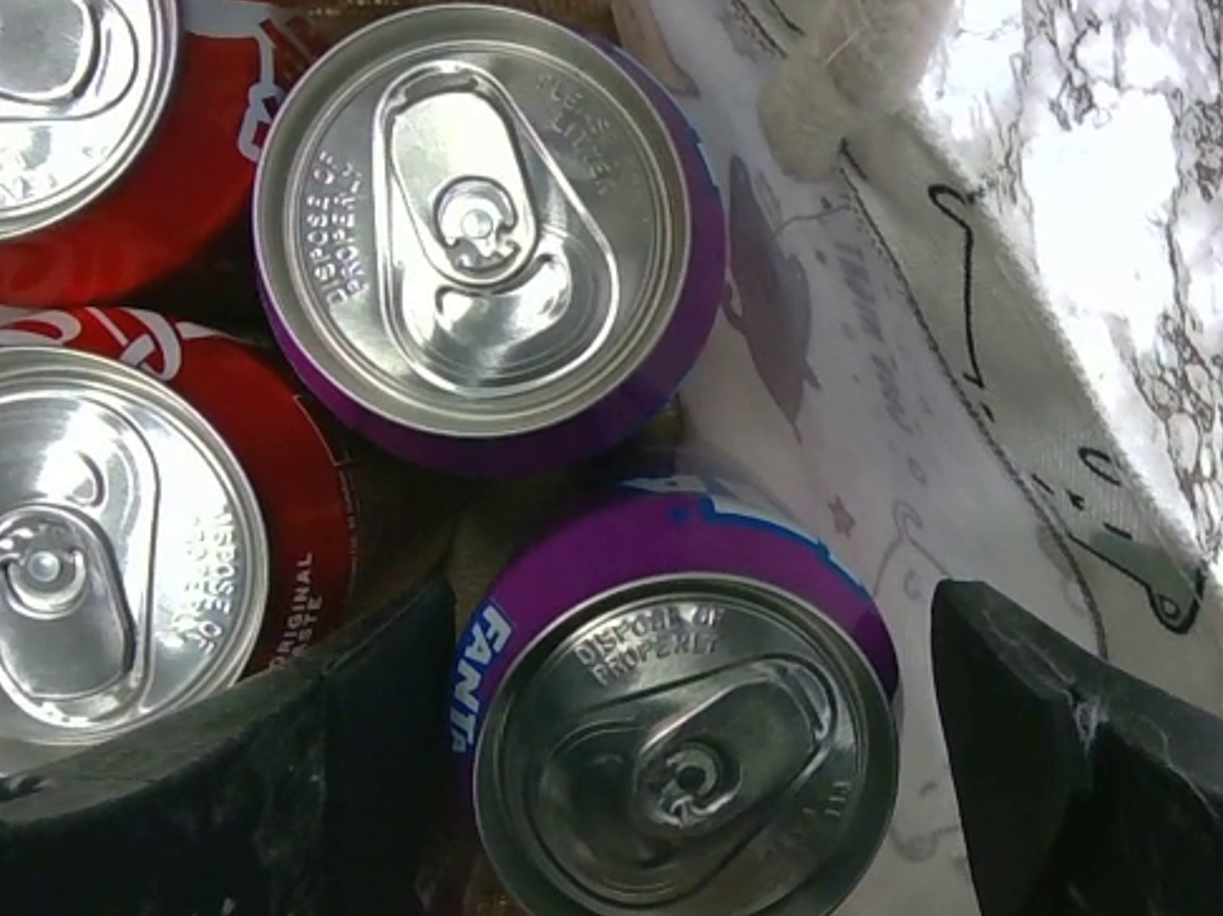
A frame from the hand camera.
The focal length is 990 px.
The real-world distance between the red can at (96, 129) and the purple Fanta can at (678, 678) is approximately 9.6 cm.
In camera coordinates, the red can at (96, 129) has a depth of 11.8 cm.
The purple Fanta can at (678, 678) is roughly 6.0 cm across.
